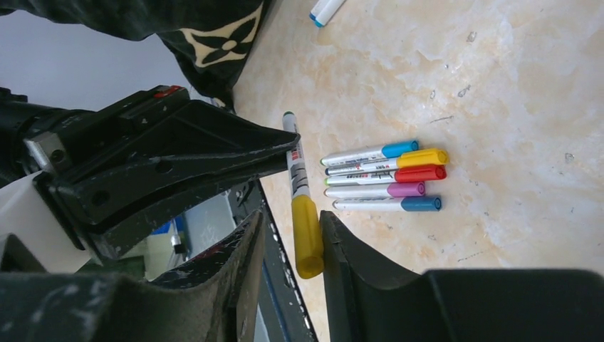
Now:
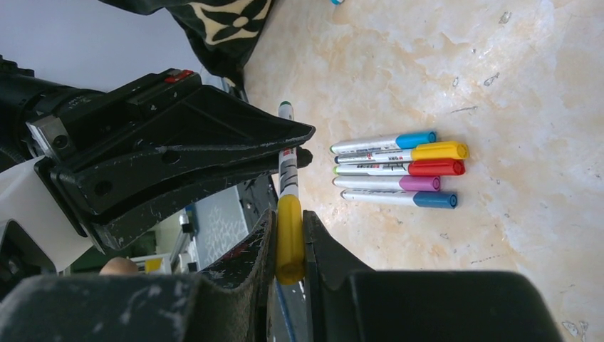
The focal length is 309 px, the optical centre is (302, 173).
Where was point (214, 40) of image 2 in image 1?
[203, 62]
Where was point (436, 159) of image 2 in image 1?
[419, 165]
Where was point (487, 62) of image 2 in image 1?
[459, 76]
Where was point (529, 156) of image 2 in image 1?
[502, 158]
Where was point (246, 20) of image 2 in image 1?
[234, 43]
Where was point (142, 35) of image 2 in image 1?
[131, 60]
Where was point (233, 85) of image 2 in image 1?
[223, 105]
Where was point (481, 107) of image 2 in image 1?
[457, 116]
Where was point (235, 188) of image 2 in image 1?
[227, 203]
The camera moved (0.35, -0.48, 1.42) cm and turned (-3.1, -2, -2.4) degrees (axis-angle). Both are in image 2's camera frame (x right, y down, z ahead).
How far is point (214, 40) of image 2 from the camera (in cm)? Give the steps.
Same point in image 1: (203, 62)
Lens distortion: small
Without the rotation = (203, 62) rotated by (3.1, 2, 2.4) degrees = (218, 40)
Disparity in x = 218 - 214 = 4 px, too small to triangulate
Depth ≈ 48.3 cm
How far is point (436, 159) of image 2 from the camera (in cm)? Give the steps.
Same point in image 1: (419, 165)
Lens distortion: small
Without the rotation = (419, 165) rotated by (3.1, 2, 2.4) degrees = (432, 153)
Disparity in y = 153 - 159 = -6 px, too small to triangulate
Depth ≈ 22.7 cm
